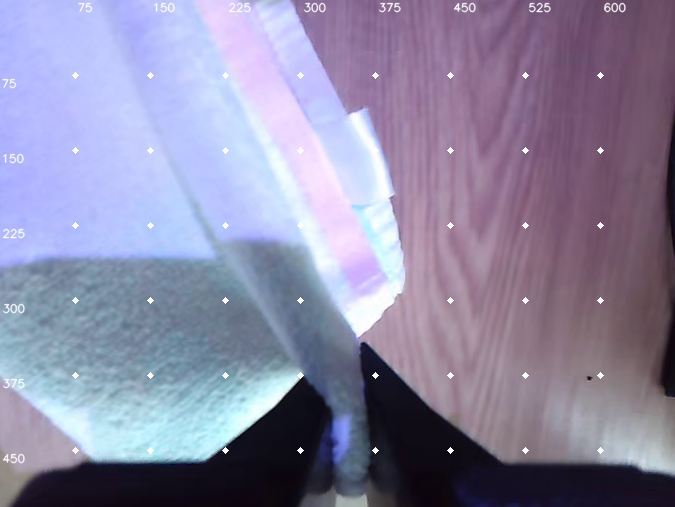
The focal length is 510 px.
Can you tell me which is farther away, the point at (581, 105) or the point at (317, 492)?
Looks like the point at (581, 105).

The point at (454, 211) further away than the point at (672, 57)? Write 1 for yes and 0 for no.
0

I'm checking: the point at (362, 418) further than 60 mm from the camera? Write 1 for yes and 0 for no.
1

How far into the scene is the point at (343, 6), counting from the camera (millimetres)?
Close to 184 mm.

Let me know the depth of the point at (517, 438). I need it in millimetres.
Looks like 255 mm.

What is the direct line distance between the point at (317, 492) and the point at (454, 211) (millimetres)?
I'd say 153 mm.

